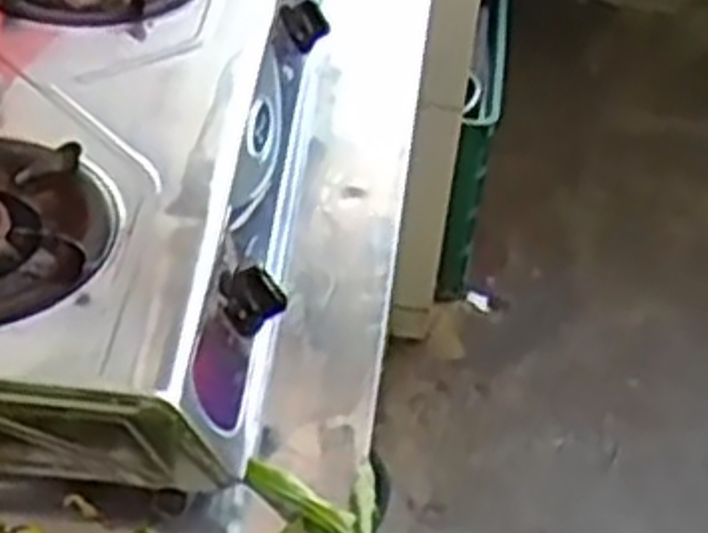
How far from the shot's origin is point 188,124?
1041 mm

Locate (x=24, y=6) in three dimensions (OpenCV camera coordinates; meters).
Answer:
(-0.288, -0.227, 1.095)

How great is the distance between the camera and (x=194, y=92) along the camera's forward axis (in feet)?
3.449

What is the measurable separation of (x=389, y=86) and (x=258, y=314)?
0.651m

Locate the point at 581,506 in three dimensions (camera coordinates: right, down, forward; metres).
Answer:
(0.326, 0.344, 1.830)

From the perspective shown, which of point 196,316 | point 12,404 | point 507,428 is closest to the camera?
point 12,404

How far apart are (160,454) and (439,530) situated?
1.018 m

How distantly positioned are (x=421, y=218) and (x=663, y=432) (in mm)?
498

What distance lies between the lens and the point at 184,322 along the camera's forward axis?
859 millimetres

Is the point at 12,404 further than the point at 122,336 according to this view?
No

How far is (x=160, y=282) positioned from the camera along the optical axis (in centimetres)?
89.1

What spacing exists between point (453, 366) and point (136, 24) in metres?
1.051

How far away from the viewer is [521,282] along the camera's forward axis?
82.96 inches

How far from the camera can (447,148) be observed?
1.877 metres

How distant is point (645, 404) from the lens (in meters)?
1.978

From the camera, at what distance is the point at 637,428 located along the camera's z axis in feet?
6.435

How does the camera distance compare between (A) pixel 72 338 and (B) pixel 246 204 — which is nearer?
(A) pixel 72 338

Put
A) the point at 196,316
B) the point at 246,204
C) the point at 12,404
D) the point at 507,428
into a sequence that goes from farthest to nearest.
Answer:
1. the point at 507,428
2. the point at 246,204
3. the point at 196,316
4. the point at 12,404

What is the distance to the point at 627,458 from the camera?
192.8cm

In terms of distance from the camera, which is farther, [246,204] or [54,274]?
[246,204]

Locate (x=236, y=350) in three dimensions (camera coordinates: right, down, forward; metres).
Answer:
(-0.080, 0.057, 0.854)

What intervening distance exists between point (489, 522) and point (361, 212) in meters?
0.785

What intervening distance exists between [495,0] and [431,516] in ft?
2.801
